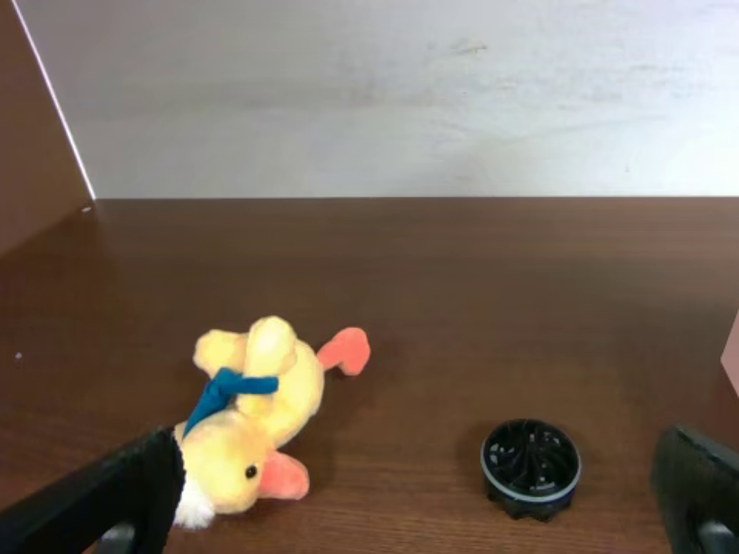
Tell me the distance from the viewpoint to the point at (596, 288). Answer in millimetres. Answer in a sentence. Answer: The camera is separated from the point at (596, 288) by 420mm.
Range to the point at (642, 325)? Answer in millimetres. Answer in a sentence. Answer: The depth of the point at (642, 325) is 370mm.
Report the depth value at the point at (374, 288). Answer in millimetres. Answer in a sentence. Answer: Relative to the camera, the point at (374, 288) sits at a depth of 461mm.
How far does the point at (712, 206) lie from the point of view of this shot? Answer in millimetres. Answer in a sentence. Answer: The distance between the lens and the point at (712, 206) is 525mm.
